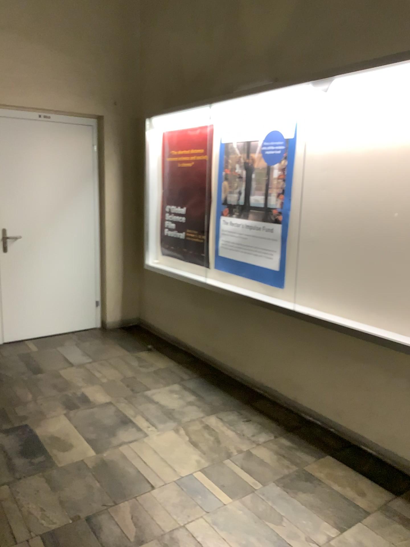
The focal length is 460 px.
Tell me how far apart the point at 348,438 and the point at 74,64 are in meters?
3.94

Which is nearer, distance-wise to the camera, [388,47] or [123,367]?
[388,47]

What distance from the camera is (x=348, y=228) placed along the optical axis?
270 cm

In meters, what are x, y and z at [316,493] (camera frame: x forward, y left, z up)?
(2.37, -0.58, -1.16)

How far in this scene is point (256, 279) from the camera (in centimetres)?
341

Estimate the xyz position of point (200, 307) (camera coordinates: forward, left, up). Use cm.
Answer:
(408, 3, -36)

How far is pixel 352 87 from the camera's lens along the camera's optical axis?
254 centimetres

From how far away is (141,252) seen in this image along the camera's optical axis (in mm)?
4930

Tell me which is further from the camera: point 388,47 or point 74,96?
point 74,96

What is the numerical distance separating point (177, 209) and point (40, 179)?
1.38 metres

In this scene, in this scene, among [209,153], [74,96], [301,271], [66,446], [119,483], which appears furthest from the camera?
[74,96]

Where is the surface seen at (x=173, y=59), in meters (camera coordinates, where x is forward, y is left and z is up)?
(4.14, 0.28, 1.87)

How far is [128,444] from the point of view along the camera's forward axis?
9.09ft

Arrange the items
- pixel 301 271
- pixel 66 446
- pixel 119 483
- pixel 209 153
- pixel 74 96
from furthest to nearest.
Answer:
pixel 74 96, pixel 209 153, pixel 301 271, pixel 66 446, pixel 119 483

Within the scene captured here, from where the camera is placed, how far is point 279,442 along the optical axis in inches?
111

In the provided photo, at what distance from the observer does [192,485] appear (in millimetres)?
2414

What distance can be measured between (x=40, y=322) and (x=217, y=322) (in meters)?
1.94

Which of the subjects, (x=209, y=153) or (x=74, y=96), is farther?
(x=74, y=96)

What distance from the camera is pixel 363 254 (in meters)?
2.63

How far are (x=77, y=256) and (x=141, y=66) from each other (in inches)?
79.9

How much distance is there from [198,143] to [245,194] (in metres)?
0.76

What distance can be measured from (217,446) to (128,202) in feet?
9.35

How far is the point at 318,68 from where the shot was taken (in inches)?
112
